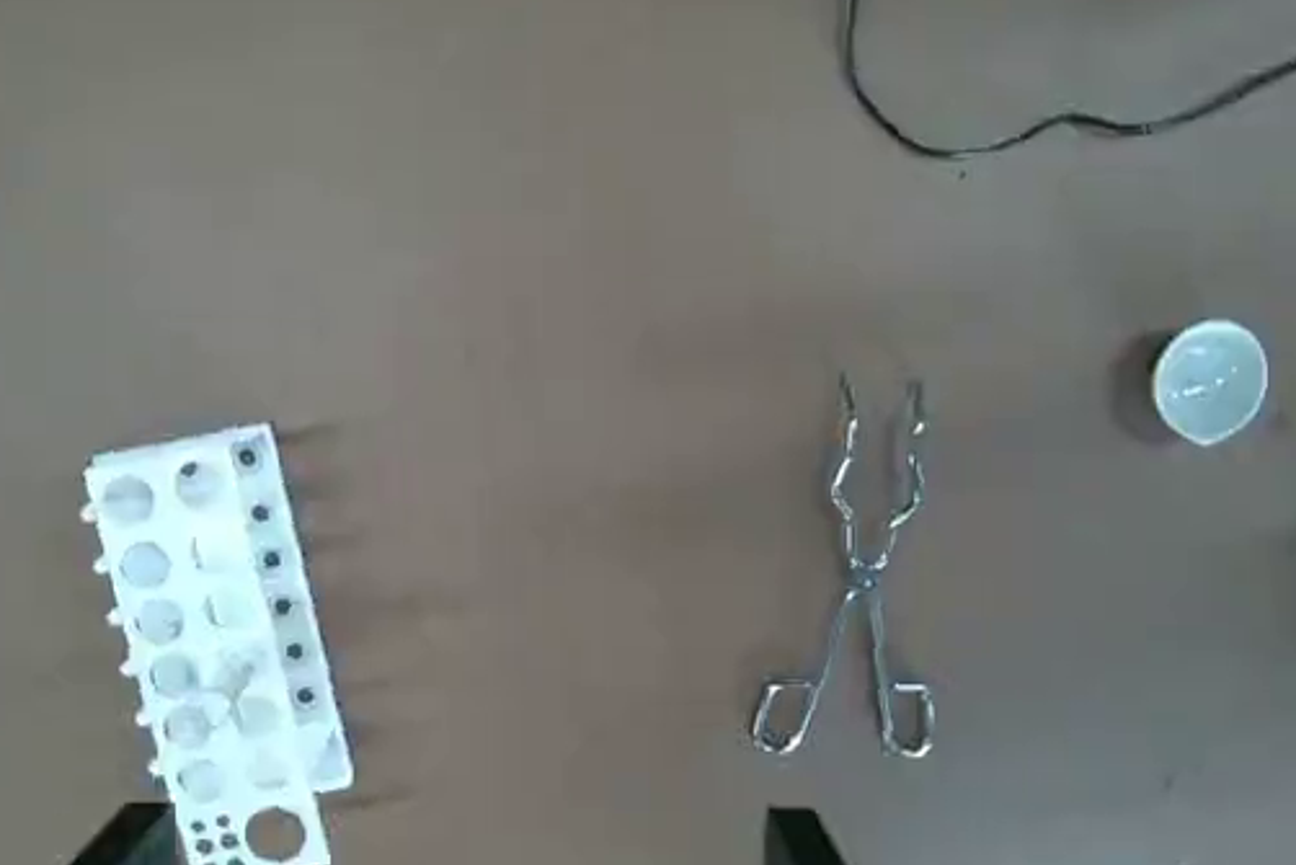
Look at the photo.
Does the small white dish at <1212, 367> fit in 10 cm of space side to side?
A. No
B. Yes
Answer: B
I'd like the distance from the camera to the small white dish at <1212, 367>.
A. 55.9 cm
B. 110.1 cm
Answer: A
